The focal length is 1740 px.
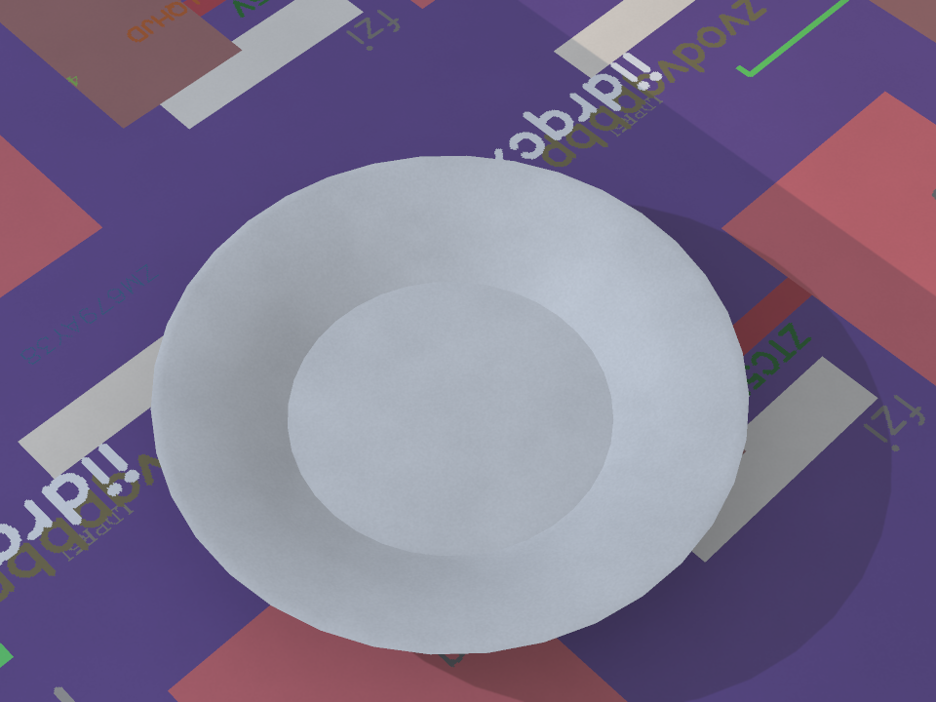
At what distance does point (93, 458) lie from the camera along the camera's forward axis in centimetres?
46.4

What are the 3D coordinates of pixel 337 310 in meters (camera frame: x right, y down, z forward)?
(-0.036, -0.011, 0.486)

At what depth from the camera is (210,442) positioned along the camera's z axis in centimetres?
45.1

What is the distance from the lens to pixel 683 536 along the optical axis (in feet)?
1.41

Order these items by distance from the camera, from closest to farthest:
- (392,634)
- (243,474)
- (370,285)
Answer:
(392,634), (243,474), (370,285)

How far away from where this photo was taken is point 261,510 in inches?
17.39

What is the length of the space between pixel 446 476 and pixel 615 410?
5.0 cm

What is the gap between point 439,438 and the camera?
464 mm

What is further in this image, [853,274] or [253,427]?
[853,274]

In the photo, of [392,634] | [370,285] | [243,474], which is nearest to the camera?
[392,634]

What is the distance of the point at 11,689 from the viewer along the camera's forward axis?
42.6 cm

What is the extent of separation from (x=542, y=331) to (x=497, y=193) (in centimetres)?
4.3

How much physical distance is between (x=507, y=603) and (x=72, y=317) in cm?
15.5

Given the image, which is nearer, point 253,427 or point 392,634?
point 392,634

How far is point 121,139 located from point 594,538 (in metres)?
0.20

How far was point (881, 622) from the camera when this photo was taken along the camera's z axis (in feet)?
1.44

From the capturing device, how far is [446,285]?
0.49 m

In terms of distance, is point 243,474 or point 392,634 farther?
point 243,474

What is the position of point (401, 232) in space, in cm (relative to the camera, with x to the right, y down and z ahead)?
(-1.9, -3.4, 49.5)

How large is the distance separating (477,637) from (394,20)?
227 millimetres

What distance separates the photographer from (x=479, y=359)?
0.48 m

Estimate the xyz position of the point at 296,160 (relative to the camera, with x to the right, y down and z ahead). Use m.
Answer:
(-0.052, -0.057, 0.524)

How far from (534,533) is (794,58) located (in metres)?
0.19
